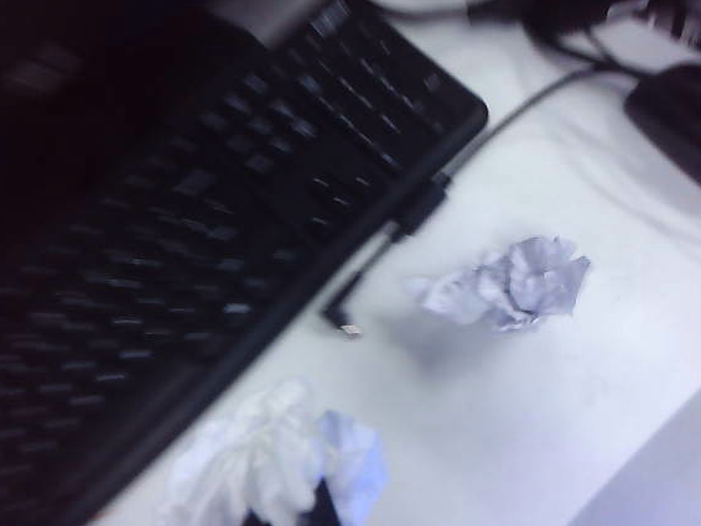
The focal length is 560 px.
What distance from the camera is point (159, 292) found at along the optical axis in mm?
330

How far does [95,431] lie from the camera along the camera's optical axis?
12.41 inches

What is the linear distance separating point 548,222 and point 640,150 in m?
0.07

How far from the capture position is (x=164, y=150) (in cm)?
35.3

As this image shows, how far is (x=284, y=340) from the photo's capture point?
33.9 centimetres

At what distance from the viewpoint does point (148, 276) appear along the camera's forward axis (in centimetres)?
33.3

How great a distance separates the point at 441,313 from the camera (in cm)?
32.5

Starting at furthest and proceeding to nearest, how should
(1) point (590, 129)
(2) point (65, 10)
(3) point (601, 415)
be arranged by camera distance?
(1) point (590, 129) > (3) point (601, 415) > (2) point (65, 10)

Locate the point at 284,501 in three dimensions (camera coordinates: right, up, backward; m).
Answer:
(-0.010, -0.035, -0.083)

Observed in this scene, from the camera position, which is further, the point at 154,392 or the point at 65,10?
the point at 154,392

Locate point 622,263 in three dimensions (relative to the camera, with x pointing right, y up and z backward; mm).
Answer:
(156, 0, -323)

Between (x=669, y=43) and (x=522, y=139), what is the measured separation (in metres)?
0.12

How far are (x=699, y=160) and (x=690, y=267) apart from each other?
61 millimetres

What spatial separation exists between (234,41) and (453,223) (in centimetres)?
19.1

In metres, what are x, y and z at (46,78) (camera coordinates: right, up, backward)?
(-0.164, 0.100, -0.304)

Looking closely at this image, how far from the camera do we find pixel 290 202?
0.34 metres

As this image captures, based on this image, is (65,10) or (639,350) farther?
(639,350)

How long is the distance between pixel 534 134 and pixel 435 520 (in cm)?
23.7

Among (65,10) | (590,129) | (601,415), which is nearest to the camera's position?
(65,10)

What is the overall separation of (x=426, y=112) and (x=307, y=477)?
0.30m

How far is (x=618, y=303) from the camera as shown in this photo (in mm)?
316

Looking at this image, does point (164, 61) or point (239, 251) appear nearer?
point (239, 251)

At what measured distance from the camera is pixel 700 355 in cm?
30.1
